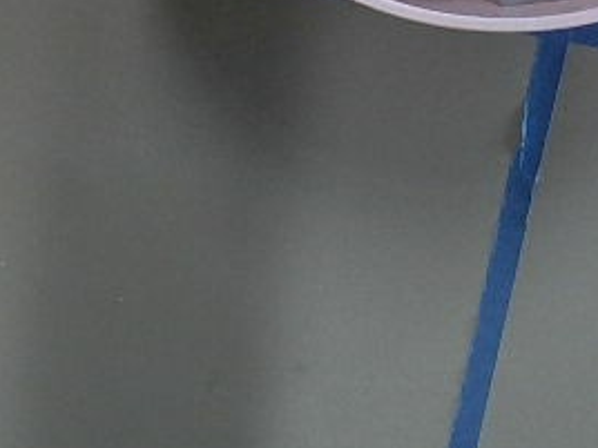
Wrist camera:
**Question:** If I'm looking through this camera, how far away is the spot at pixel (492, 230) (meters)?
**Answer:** 0.369 m

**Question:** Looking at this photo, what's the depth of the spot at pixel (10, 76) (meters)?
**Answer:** 0.376 m

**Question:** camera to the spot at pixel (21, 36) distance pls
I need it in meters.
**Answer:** 0.375 m

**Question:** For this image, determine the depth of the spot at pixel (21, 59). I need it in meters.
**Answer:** 0.375 m

